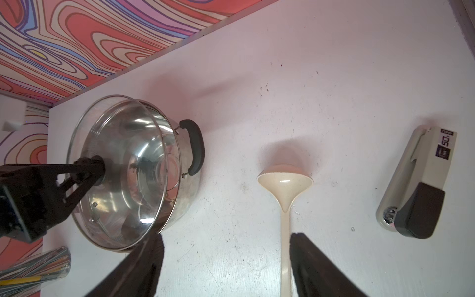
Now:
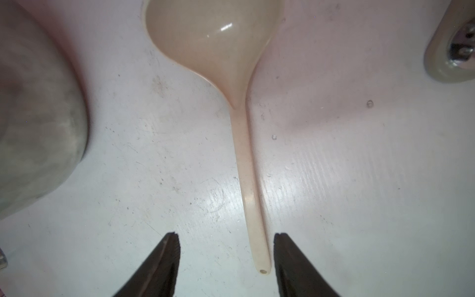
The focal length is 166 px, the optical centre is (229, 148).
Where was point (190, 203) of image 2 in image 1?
[243, 260]
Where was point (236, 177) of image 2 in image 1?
[277, 250]
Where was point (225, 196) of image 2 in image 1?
[267, 260]
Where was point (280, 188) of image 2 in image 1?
hidden
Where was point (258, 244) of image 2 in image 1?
out of view
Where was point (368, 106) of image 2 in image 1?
[352, 230]
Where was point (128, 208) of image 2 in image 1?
[197, 252]
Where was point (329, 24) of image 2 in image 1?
[333, 188]
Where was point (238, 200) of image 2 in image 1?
[275, 266]
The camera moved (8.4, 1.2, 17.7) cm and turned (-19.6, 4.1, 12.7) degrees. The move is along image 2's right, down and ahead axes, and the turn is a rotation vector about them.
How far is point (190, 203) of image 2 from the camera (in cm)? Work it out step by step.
Match in image 1: (243, 260)
Lens distortion: small, but non-square pixels can throw off triangulation
Estimated depth ~ 21.3 cm
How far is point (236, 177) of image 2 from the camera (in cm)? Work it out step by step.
Match in image 1: (277, 250)
Lens distortion: small, but non-square pixels can throw off triangulation
Estimated depth ~ 18.6 cm
